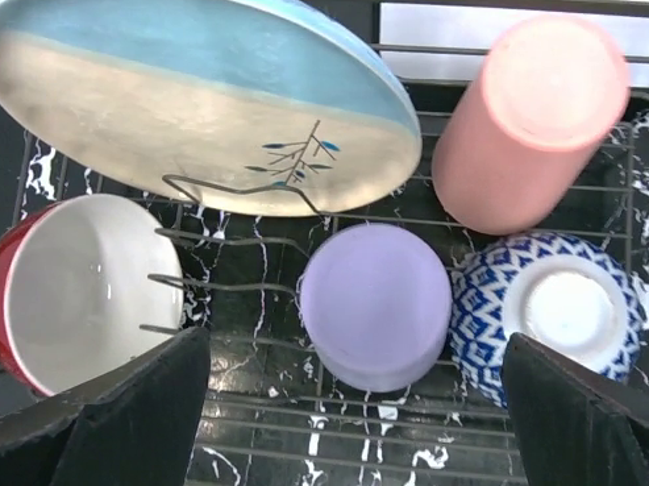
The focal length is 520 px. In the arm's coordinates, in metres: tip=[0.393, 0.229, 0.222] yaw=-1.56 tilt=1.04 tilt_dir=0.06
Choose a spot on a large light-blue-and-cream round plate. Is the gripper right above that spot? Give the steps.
Large light-blue-and-cream round plate: pixel (154, 69)
Spot straight below the gripper: (363, 347)
Offset right in the picture ≈ -0.089 m
Offset up in the picture ≈ 0.118 m
Picture right, in the arm's axes = (cos(yaw), sin(yaw)) = (cos(-1.56), sin(-1.56)) = (0.011, -1.000)
Picture up, in the arm's axes = (-sin(yaw), cos(yaw)) = (1.000, 0.011)
Move = offset right × picture right + offset up × picture up = -0.089 × (0.011, -1.000) + 0.118 × (1.000, 0.011) = (0.117, 0.090) m
New position = tip + move = (0.393, 0.229) + (0.117, 0.090) = (0.510, 0.319) m
Distance to move = √(0.117² + 0.090²) = 0.148 m
Lined up (within 0.02 m)? 0.148 ≥ 0.02, so no
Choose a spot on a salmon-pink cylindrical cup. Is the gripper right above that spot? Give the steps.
Salmon-pink cylindrical cup: pixel (549, 92)
Spot straight below the gripper: (363, 347)
Offset right in the picture ≈ 0.077 m
Offset up in the picture ≈ 0.103 m
Picture right, in the arm's axes = (cos(yaw), sin(yaw)) = (cos(-1.56), sin(-1.56)) = (0.011, -1.000)
Picture up, in the arm's axes = (-sin(yaw), cos(yaw)) = (1.000, 0.011)
Move = offset right × picture right + offset up × picture up = 0.077 × (0.011, -1.000) + 0.103 × (1.000, 0.011) = (0.104, -0.076) m
New position = tip + move = (0.393, 0.229) + (0.104, -0.076) = (0.497, 0.153) m
Distance to move = √(0.104² + (-0.076)²) = 0.129 m
Lined up (within 0.02 m)? 0.129 ≥ 0.02, so no
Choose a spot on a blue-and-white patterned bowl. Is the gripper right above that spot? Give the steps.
Blue-and-white patterned bowl: pixel (549, 286)
Spot straight below the gripper: (363, 347)
Offset right in the picture ≈ 0.095 m
Offset up in the picture ≈ 0.034 m
Picture right, in the arm's axes = (cos(yaw), sin(yaw)) = (cos(-1.56), sin(-1.56)) = (0.011, -1.000)
Picture up, in the arm's axes = (-sin(yaw), cos(yaw)) = (1.000, 0.011)
Move = offset right × picture right + offset up × picture up = 0.095 × (0.011, -1.000) + 0.034 × (1.000, 0.011) = (0.035, -0.095) m
New position = tip + move = (0.393, 0.229) + (0.035, -0.095) = (0.428, 0.134) m
Distance to move = √(0.035² + (-0.095)²) = 0.101 m
Lined up (within 0.02 m)? 0.101 ≥ 0.02, so no
